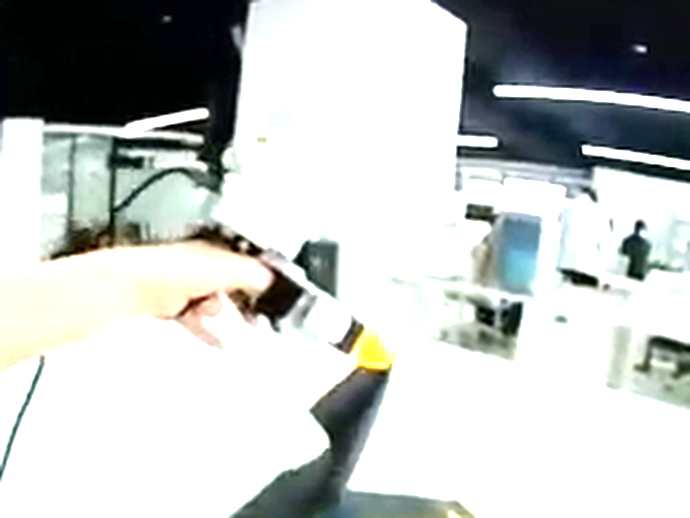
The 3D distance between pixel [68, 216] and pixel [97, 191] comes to 0.54 metres.
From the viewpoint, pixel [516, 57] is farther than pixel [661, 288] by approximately 2.33 metres.
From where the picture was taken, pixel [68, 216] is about 6.75 metres away.
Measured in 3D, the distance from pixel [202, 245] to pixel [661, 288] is 2.38 metres.
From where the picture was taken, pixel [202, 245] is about 0.37 metres away.
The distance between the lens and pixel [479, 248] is 2.91 metres.
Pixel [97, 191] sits 7.09 metres from the camera.
